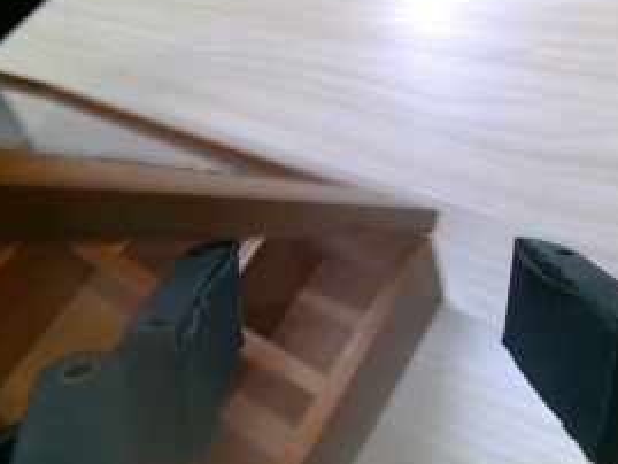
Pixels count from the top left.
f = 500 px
Along the viewing direction, how far away is the spot at [534, 352]? In inches, please. Reply in plain English.
Answer:
About 3.4 inches.
Along the viewing direction, how far away is the spot at [593, 313]? In inches, please. Reply in plain English.
Answer:
About 2.8 inches.
Along the viewing direction, how far away is the spot at [76, 304]? In inches, please. Reply in plain English.
Answer:
About 11.0 inches.
Along the viewing direction, how far away is the spot at [233, 327]? In inches, please. Reply in plain English.
Answer:
About 3.6 inches.
